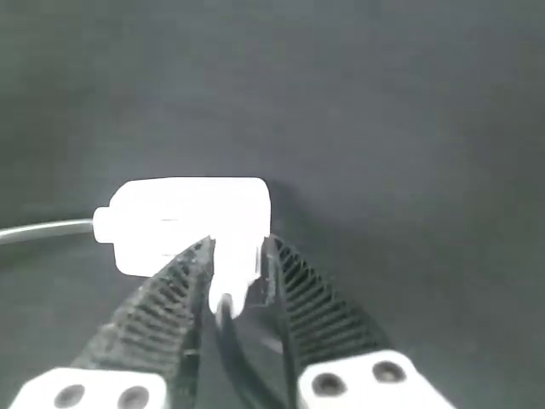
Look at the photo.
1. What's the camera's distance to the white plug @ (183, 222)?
13.8cm
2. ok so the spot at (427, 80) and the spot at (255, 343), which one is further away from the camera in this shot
The spot at (255, 343)
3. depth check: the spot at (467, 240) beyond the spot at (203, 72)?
Yep
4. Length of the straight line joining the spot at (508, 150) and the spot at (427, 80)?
4.1cm
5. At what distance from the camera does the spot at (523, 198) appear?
14.8cm
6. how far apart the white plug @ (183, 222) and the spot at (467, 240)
11.0cm
